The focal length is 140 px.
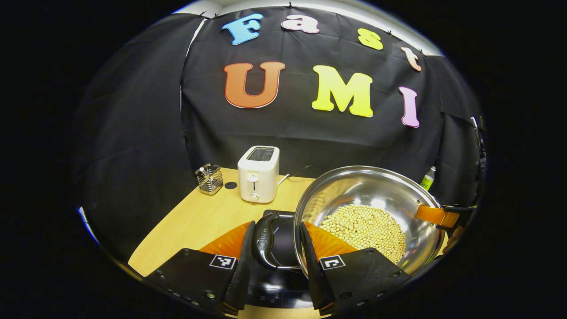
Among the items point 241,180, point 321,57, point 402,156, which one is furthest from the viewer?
point 402,156

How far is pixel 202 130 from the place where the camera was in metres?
0.666

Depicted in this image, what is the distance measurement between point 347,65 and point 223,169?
92.5cm

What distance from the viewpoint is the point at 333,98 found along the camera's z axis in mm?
617

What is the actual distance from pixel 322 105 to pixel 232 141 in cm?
50.7

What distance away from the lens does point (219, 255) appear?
0.062 meters

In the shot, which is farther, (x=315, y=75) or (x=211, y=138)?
(x=211, y=138)

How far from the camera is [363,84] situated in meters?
0.562

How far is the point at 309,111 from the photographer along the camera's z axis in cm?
64.9

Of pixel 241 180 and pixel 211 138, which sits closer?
pixel 241 180

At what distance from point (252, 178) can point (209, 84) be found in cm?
60.2

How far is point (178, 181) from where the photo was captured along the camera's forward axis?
606 mm

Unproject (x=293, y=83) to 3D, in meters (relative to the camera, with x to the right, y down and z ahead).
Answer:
(0.053, -0.428, 0.598)

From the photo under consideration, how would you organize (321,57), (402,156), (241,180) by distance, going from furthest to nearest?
(402,156) > (321,57) > (241,180)

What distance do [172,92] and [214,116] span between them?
292mm

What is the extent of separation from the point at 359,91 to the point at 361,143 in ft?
1.063

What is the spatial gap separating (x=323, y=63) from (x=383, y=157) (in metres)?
0.675

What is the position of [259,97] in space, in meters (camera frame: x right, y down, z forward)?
(-0.110, -0.348, 0.618)

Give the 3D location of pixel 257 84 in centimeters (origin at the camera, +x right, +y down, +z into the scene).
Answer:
(-12.3, -42.4, 59.5)

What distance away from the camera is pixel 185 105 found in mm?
582

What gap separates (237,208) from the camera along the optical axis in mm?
412

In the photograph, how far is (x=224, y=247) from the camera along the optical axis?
0.266 ft

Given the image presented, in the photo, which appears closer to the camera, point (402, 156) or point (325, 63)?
point (325, 63)
